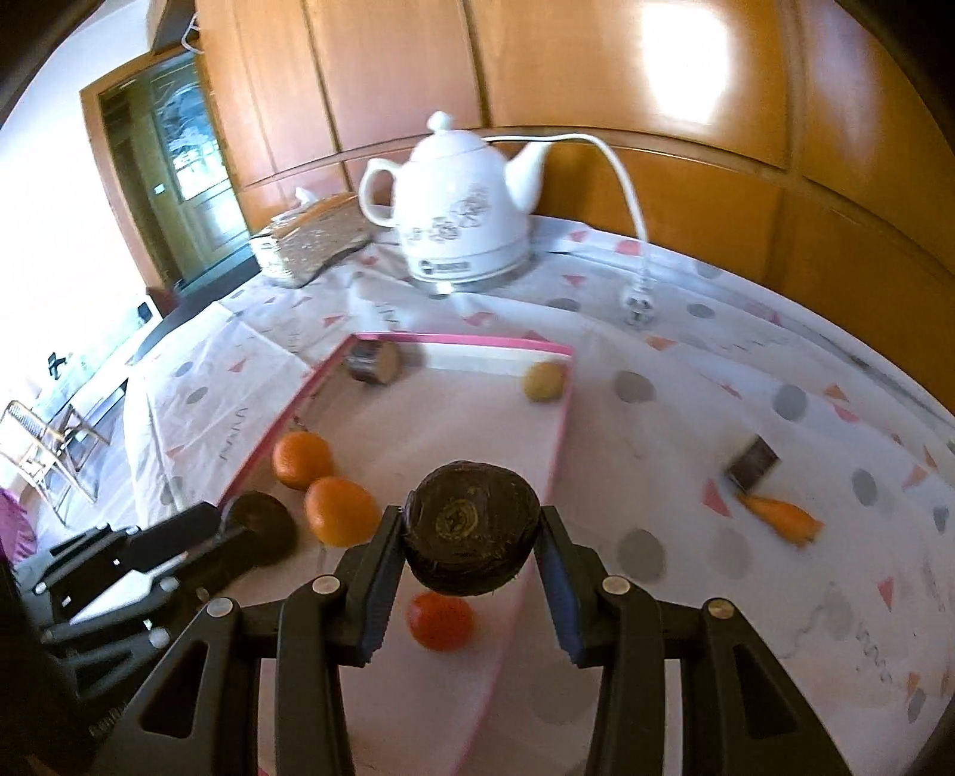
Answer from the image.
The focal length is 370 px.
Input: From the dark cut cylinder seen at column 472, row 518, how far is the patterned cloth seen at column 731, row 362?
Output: The distance is about 25.0 centimeters.
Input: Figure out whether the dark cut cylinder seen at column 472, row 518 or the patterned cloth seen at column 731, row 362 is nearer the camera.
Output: The dark cut cylinder, by the look of it.
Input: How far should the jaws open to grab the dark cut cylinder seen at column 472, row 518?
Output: Around 4.0 centimeters across.
